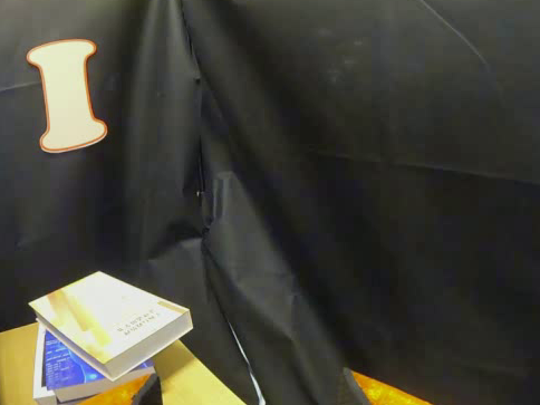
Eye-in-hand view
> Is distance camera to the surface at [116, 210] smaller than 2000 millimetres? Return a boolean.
True
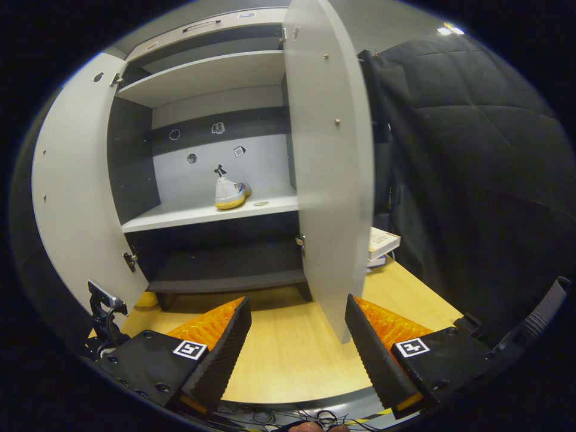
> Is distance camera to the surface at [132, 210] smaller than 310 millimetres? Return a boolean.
False
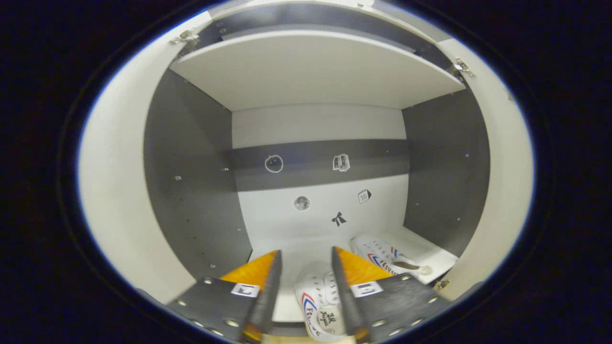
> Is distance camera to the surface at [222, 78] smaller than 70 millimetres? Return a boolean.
False
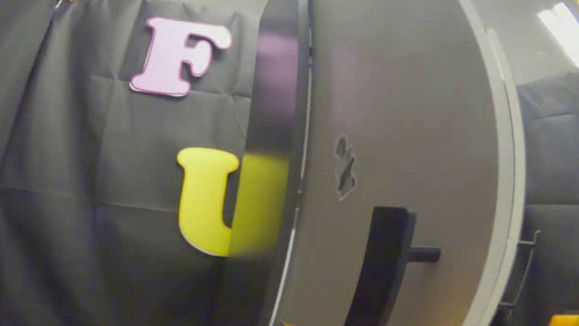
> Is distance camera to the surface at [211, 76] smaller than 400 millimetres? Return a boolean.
False
